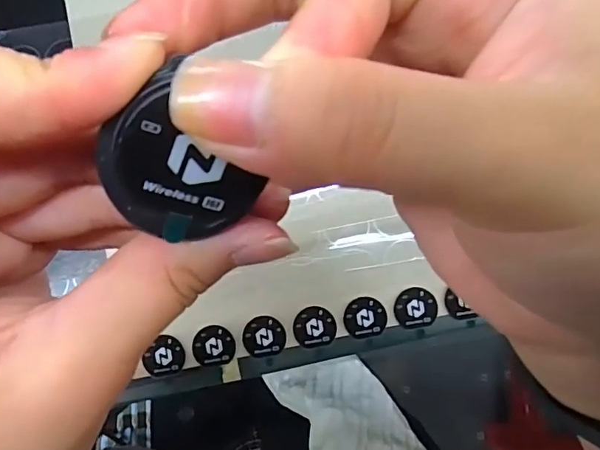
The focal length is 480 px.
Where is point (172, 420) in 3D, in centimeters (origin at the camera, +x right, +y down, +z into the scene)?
(-10.0, 15.3, 37.1)

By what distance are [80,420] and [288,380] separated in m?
0.332

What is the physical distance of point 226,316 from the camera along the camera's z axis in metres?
0.273

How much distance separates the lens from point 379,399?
38.8 cm

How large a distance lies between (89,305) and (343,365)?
1.137ft

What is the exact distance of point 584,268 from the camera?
7.6cm

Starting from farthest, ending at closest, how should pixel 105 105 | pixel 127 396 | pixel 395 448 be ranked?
pixel 395 448 > pixel 127 396 > pixel 105 105

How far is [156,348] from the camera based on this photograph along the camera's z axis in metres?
0.268

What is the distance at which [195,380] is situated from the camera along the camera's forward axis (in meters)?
0.272

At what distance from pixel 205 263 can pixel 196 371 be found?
0.202 m

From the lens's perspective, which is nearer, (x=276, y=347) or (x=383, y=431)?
(x=276, y=347)

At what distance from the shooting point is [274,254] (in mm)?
95

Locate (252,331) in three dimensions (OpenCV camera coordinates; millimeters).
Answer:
(-27, 61, 273)

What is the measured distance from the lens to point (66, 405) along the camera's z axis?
7.8 centimetres

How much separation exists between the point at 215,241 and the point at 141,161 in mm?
20

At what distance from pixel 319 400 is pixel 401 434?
0.247ft

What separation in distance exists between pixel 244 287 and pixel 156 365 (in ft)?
0.219

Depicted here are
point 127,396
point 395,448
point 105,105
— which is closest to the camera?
point 105,105

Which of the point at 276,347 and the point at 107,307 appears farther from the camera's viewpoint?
the point at 276,347

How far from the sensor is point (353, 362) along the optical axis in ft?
1.338

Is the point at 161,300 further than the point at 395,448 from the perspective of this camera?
No

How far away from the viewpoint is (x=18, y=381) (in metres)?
0.074

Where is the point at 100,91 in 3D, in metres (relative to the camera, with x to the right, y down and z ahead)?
(-0.029, -0.019, 0.068)
